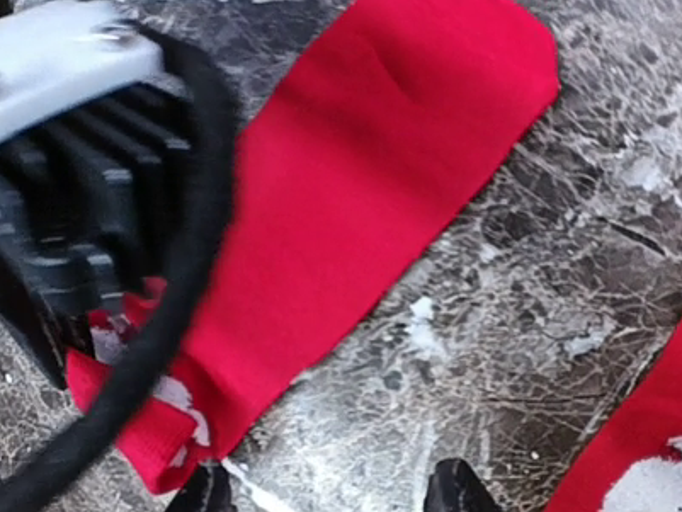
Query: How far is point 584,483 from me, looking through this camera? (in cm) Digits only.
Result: 13.4
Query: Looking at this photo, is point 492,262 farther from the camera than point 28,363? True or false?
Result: False.
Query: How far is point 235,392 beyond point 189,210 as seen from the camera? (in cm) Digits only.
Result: 10.6
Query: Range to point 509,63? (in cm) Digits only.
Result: 16.7
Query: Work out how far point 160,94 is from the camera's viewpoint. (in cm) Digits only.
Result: 8.4
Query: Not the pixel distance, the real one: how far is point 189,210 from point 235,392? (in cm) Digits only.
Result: 11.8
